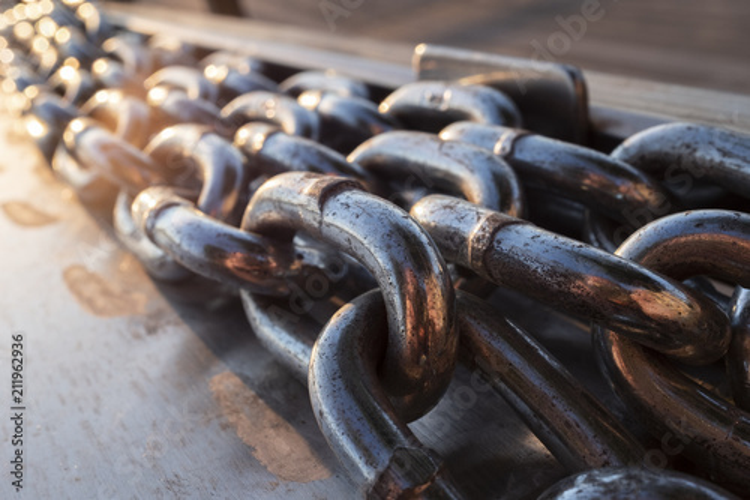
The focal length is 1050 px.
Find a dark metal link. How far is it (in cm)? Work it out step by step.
Location: (576, 280)
Edge pixels: (411, 210), (726, 343)
Span in pixels = sqrt((726 - 411)^2 + (343 - 210)^2) = 342 px
Physical span: about 9.0 cm
Depth = focal length * physical span / span in pixels = 1050 * 9.0 / 342 = 27.6 cm
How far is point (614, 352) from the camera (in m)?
0.285
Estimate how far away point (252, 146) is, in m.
0.405
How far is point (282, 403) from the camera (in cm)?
33.7
